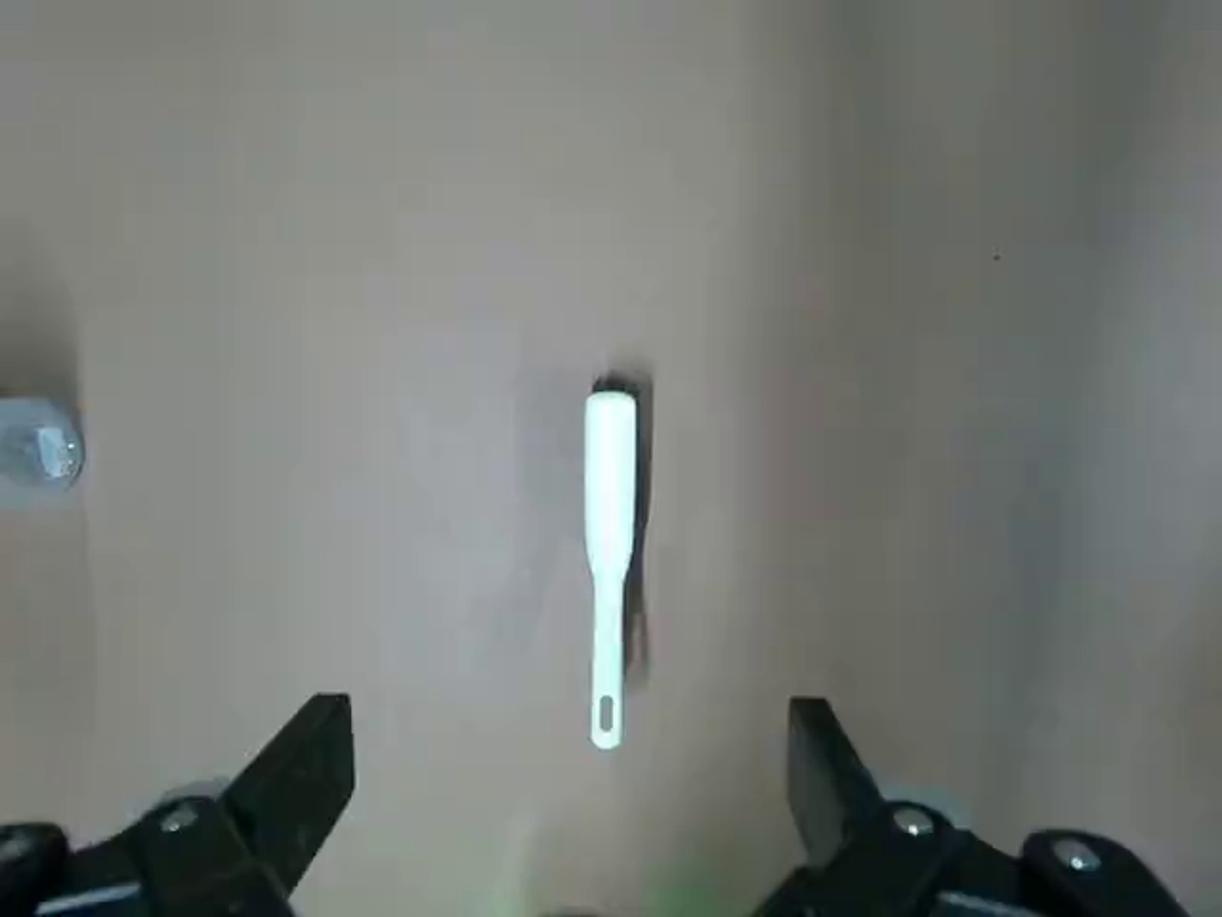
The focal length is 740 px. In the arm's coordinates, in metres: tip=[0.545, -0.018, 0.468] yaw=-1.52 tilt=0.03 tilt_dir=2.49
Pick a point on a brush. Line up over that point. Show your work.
Brush: at (608, 554)
Going straight down, the gripper lands at: (623, 453)
Error right in the image ~ -0.012 m
Error up in the image ~ -0.079 m
Image right, in the arm's axes = (cos(yaw), sin(yaw)) = (cos(-1.52), sin(-1.52)) = (0.051, -0.999)
Image up, in the arm's axes = (-sin(yaw), cos(yaw)) = (0.999, 0.051)
Move = error right * image right + error up * image up = -0.012 * (0.051, -0.999) + (-0.079) * (0.999, 0.051) = (-0.080, 0.008) m
Goal = tip + move = (0.545, -0.018) + (-0.080, 0.008) = (0.465, -0.010) m
Distance to move = sqrt((-0.080)**2 + 0.008**2) = 0.080 m
Lined up before the move (within 0.02 m)? 0.080 >= 0.02, so no
